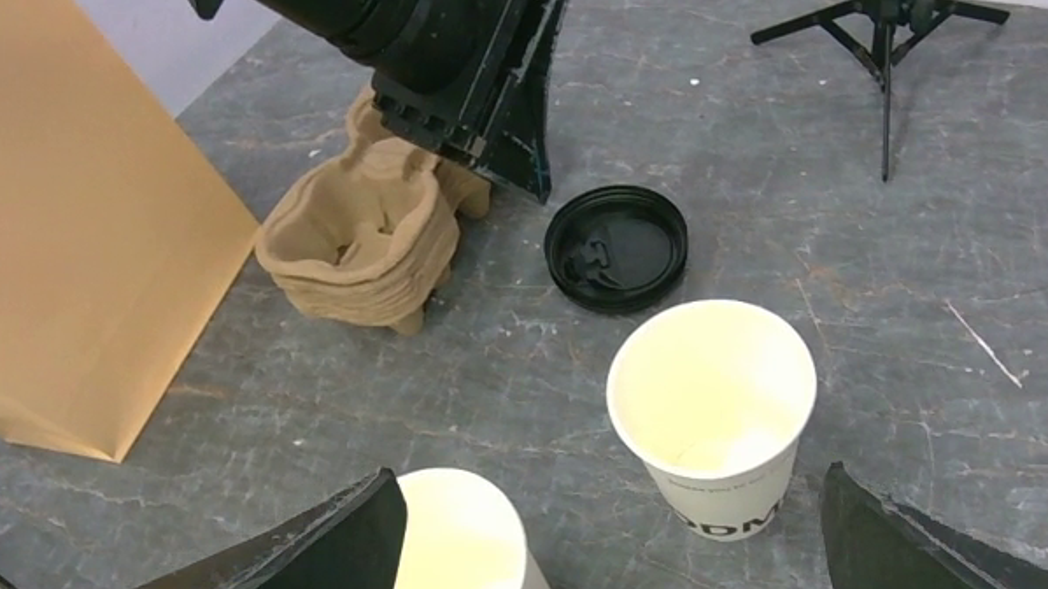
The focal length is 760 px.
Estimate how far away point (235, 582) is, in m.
0.09
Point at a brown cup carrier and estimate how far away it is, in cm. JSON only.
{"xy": [356, 241], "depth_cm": 51.3}
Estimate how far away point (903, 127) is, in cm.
53.1
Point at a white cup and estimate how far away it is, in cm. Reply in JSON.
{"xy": [712, 381], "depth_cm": 38.0}
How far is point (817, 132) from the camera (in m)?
0.54
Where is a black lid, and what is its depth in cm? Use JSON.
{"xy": [619, 234], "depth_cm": 50.3}
